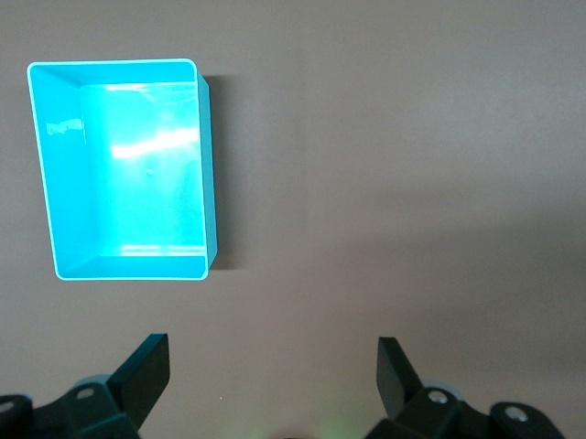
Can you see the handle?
no
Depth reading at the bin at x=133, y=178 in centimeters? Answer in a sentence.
I'd say 61.8 centimetres.
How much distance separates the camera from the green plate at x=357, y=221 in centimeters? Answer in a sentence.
I can't answer that: there isn't a green plate in the photo.
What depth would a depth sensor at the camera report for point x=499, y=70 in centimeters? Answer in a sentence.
Its depth is about 57.1 centimetres.
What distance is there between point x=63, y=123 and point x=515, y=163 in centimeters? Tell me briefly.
Best guess: 74.8 centimetres.
